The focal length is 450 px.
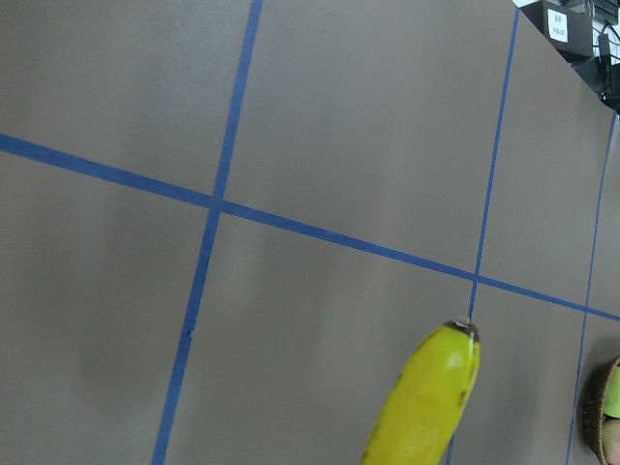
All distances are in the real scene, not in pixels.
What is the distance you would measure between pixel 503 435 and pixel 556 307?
0.239 meters

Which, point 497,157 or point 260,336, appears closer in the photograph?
point 260,336

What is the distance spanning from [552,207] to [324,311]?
19.79 inches

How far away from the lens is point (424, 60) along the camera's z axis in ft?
1.687

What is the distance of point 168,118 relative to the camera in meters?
0.330

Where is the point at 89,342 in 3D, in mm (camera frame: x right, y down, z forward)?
(-148, 73, 303)

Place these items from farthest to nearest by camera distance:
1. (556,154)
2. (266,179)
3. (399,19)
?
(556,154) → (399,19) → (266,179)

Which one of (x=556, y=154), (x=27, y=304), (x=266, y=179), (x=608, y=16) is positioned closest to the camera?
(x=27, y=304)

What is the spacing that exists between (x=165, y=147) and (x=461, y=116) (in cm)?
38.7

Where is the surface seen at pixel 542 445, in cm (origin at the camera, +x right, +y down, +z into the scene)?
(38.8, 35.2, 74.8)

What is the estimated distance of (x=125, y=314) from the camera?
31.7 cm

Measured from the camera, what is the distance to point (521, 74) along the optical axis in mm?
653

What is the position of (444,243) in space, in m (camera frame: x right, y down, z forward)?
(0.164, 0.011, 0.552)

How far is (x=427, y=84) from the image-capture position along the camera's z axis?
52.0 cm

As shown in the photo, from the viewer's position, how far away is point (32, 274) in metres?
0.280

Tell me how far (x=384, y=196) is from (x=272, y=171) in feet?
0.473

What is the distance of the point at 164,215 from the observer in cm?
33.1

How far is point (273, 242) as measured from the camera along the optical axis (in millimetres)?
394

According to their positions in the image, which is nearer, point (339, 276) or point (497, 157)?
point (339, 276)

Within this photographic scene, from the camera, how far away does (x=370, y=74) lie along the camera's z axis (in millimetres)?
460

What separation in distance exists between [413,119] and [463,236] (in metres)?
0.172

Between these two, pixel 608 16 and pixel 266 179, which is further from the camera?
pixel 608 16

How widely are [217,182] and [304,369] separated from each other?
7.57 inches
